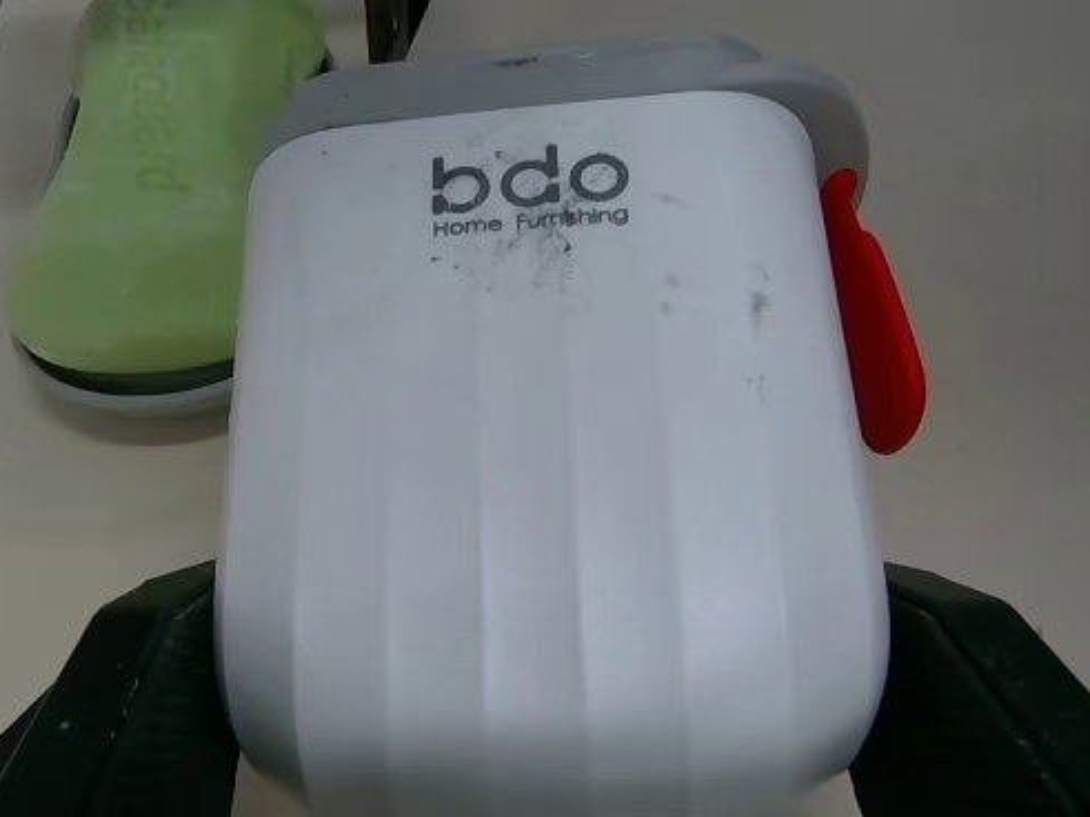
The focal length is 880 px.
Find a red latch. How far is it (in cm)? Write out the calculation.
Pixel: (875, 338)
Endpoints: (851, 170), (901, 448)
Apparent size = sqrt((901 - 851)^2 + (448 - 170)^2) = 282 px
Real size ≈ 3.1 cm
Depth = focal length * real size / apparent size = 880 * 3.1 / 282 = 9.7 cm
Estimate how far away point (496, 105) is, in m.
0.087
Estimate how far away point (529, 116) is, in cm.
8.6
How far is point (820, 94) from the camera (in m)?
0.090
